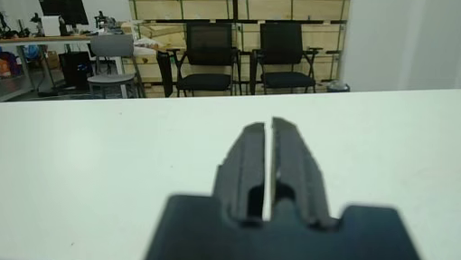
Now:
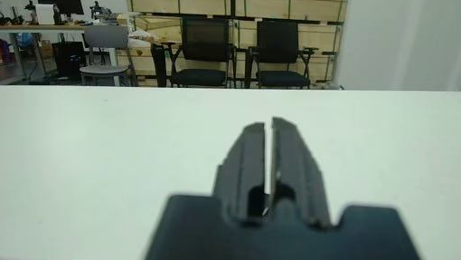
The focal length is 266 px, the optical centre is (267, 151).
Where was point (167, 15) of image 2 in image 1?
[171, 22]
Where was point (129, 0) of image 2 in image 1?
[133, 8]
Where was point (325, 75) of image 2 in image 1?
[330, 74]
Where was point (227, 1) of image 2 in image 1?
[229, 5]
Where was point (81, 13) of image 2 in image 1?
[86, 23]
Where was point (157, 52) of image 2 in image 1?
[163, 59]
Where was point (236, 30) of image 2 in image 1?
[239, 33]
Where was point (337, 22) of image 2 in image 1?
[340, 20]
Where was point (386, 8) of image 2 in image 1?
[389, 5]
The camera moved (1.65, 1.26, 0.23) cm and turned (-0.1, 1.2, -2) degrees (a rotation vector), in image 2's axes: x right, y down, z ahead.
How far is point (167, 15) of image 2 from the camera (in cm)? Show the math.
Match in image 1: (171, 22)
Lens distortion: small
Without the rotation = (171, 22) rotated by (0.1, -1.2, 2) degrees = (169, 17)
Shift in x = 169 - 167 = 2 px, too small to triangulate
Estimated depth ≈ 240.5 cm
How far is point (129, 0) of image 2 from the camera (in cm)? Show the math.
Match in image 1: (133, 8)
Lens distortion: small
Without the rotation = (133, 8) rotated by (0.1, -1.2, 2) degrees = (131, 1)
Shift in x = 131 - 129 = 2 px, too small to triangulate
Estimated depth ≈ 233.8 cm
